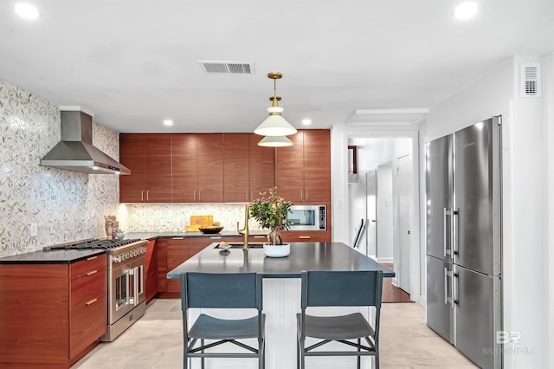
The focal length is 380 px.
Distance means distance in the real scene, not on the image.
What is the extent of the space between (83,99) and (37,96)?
0.42 meters

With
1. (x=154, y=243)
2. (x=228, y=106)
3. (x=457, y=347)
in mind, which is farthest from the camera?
(x=154, y=243)

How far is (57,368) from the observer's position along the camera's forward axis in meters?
3.10

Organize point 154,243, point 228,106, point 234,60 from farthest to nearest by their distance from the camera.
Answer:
1. point 154,243
2. point 228,106
3. point 234,60

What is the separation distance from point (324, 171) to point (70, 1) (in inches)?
162

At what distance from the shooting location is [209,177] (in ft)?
19.2

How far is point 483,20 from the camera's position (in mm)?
2262

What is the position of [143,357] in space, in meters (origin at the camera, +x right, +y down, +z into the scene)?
(-1.22, 1.58, 3.44)

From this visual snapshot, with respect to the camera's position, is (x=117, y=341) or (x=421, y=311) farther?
(x=421, y=311)

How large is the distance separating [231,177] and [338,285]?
12.9 feet

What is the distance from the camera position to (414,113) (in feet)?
14.7

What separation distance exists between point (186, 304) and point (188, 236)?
11.5ft

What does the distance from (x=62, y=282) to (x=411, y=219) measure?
424cm

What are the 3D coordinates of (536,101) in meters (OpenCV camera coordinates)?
(1.99, -0.63, 2.88)

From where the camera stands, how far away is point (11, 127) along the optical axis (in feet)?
11.1

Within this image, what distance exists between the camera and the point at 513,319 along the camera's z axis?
2.86 metres

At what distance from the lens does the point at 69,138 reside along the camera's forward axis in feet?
14.0

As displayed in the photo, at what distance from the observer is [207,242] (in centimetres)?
552

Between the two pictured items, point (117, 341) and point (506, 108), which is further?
point (117, 341)

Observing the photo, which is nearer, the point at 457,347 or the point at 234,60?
the point at 234,60

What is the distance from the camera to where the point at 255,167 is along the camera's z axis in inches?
230

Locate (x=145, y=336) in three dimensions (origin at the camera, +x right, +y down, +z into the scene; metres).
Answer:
(-1.39, 1.60, 3.97)

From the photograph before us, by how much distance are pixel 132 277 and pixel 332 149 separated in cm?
318
